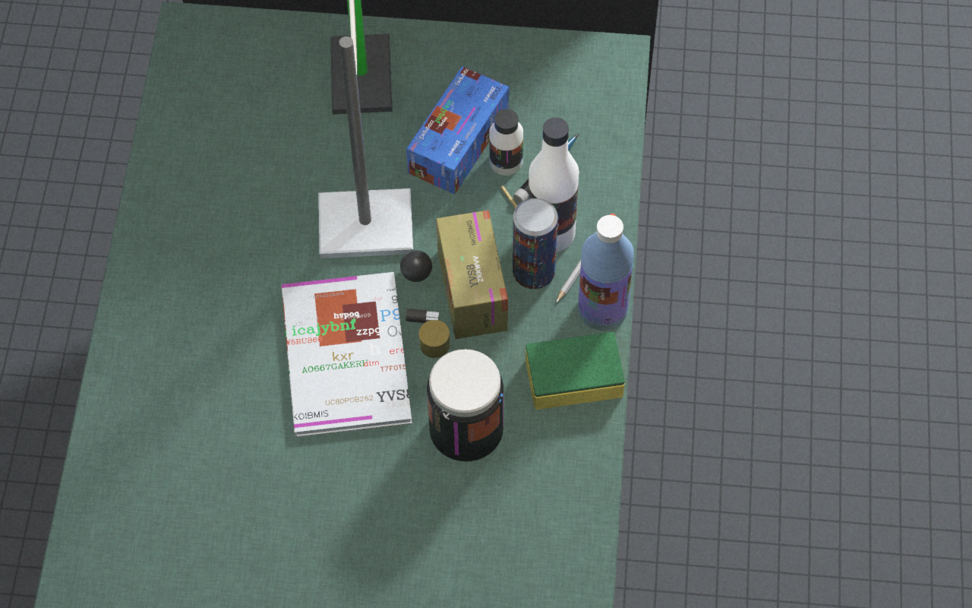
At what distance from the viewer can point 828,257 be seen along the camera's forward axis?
143.70 inches

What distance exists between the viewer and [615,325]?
8.236ft

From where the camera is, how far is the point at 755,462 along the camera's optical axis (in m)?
3.452

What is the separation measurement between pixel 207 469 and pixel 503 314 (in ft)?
1.308

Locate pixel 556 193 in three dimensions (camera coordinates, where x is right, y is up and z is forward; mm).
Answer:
(84, 132, 2450)

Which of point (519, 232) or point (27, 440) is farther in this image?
point (27, 440)

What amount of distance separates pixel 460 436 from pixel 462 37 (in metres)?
0.629

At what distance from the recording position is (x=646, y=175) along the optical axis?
3737 millimetres

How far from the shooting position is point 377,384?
246.4 centimetres

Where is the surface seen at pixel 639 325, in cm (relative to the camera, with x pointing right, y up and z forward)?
(26.9, -3.8, 358.3)

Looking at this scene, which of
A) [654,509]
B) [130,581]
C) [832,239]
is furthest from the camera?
[832,239]

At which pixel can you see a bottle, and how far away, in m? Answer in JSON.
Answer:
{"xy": [557, 178], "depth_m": 2.436}

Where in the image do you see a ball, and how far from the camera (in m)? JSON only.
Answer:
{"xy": [415, 265], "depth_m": 2.517}

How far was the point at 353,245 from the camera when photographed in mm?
2558

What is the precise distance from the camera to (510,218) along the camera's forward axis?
2.594 metres

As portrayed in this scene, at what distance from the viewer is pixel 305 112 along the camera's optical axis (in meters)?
2.676

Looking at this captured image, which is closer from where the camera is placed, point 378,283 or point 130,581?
point 130,581

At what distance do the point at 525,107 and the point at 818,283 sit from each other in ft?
3.638

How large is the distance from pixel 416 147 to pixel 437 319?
227mm
